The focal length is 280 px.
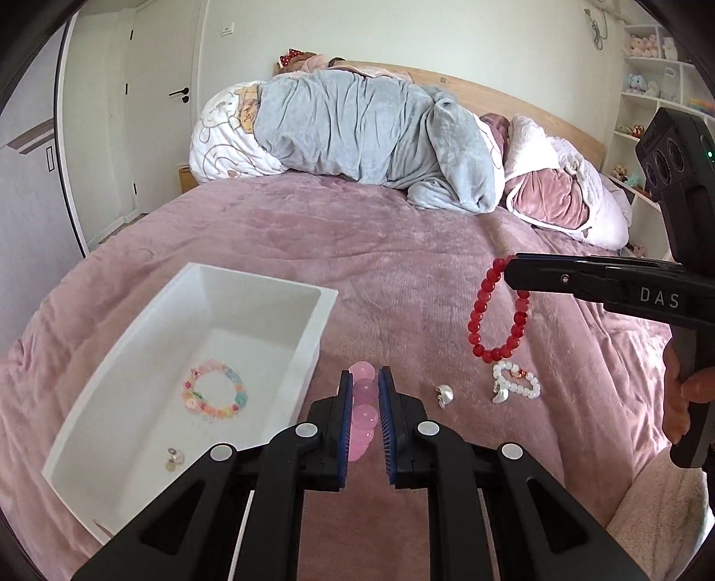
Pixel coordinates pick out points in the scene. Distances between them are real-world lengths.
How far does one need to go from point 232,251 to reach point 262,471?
19.28 inches

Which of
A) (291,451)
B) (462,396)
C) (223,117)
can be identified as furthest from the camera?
(223,117)

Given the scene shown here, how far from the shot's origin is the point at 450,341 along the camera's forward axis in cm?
35.2

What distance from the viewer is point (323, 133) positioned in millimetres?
745

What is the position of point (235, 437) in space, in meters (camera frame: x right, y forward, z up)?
(-0.126, 0.234, -0.130)

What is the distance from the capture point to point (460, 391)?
0.293 meters

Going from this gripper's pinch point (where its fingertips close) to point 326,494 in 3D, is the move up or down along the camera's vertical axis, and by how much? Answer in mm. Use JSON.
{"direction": "down", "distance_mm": 131}

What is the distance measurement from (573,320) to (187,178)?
1.684 m

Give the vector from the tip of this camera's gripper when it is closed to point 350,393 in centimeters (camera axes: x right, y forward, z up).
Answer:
(-0.4, -2.3, 0.0)

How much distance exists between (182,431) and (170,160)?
2156 millimetres

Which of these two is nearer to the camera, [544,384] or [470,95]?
[544,384]

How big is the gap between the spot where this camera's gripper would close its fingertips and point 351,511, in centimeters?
15.6

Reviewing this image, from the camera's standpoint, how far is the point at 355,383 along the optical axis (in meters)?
0.117

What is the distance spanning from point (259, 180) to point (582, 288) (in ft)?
2.989

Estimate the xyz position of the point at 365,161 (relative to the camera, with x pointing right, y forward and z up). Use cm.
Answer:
(1.6, 81.7, 48.4)

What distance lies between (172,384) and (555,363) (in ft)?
1.653

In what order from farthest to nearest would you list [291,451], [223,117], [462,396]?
1. [223,117]
2. [462,396]
3. [291,451]

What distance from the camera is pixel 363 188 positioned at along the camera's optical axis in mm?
840

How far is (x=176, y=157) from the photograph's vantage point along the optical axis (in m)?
1.456

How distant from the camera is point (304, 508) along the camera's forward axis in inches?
7.48

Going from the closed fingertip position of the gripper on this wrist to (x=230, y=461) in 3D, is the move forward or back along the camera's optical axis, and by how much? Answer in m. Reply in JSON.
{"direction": "back", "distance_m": 0.067}

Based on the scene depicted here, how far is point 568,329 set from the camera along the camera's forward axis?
1.175 ft

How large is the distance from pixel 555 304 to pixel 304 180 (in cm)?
81.0

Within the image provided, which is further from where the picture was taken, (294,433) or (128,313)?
(128,313)

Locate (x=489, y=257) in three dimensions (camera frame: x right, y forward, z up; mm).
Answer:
(275, 533, 108)

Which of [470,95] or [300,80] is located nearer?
[300,80]

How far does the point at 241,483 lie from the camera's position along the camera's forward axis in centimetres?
6.4
